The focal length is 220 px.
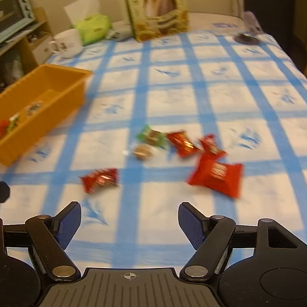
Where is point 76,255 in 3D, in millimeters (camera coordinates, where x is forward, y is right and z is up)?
(242, -90, -124)

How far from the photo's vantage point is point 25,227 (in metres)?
0.078

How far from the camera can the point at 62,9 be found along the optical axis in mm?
1178

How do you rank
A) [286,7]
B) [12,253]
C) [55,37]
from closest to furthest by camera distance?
[12,253]
[55,37]
[286,7]

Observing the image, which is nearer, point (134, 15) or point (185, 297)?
point (185, 297)

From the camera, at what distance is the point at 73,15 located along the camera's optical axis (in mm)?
664

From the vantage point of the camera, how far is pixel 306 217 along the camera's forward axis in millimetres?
233

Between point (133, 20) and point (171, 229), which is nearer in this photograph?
point (171, 229)

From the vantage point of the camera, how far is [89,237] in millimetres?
257

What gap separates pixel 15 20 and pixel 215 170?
4.756ft

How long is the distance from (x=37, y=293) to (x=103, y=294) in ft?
0.057

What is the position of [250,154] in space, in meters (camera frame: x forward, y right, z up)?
(0.313, 0.144, -0.001)

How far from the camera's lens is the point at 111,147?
1.166ft

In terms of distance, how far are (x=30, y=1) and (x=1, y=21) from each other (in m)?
0.328

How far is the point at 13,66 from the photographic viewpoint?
110.7cm

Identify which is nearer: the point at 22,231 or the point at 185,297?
the point at 185,297

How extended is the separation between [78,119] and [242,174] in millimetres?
314

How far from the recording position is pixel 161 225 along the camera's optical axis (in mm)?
260

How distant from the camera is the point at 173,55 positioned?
1.833 ft

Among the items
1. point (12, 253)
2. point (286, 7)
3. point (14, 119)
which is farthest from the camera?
point (286, 7)

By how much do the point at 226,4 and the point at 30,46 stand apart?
121.8 cm

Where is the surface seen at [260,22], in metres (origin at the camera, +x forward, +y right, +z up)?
(0.891, 0.552, 0.639)

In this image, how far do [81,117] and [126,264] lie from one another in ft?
0.977
